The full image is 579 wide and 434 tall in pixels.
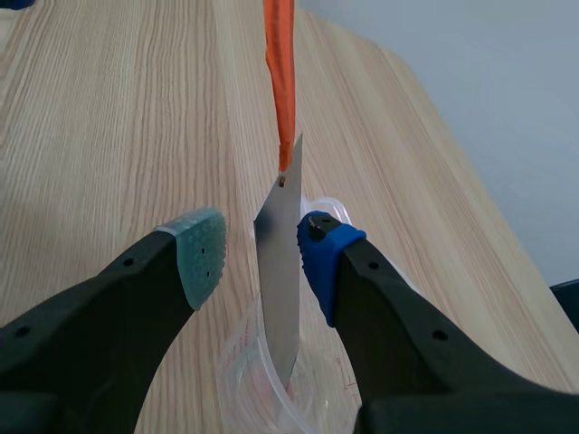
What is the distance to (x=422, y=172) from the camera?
1.456 ft

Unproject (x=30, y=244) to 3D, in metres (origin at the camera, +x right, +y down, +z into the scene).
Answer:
(-0.139, 0.015, 0.183)

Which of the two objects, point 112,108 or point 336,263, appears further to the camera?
point 112,108

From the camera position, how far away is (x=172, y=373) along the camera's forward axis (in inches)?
7.11

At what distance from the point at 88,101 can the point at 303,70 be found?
0.889ft

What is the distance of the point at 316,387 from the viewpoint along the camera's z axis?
0.686 ft

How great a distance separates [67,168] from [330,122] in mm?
272

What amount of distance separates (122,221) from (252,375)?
0.12m

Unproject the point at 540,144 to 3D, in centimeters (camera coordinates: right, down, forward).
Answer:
(54.6, -15.8, 77.8)

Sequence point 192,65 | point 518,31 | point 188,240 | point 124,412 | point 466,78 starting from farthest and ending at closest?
1. point 466,78
2. point 518,31
3. point 192,65
4. point 188,240
5. point 124,412

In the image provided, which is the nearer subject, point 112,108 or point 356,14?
point 112,108

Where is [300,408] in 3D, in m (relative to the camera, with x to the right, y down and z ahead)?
(0.003, 0.109, 0.199)

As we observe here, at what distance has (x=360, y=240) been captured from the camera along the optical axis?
0.10 metres

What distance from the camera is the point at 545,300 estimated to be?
405 mm

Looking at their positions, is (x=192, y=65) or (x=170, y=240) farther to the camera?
(x=192, y=65)

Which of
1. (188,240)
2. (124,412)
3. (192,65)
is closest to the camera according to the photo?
(124,412)

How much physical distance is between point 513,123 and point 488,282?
579mm

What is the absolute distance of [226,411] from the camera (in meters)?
0.18

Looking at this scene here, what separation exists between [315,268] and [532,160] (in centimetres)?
89.0

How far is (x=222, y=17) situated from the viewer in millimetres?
425

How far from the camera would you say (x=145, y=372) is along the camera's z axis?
8.4cm

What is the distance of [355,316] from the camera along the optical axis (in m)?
0.09

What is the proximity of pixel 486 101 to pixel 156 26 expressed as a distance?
0.73m
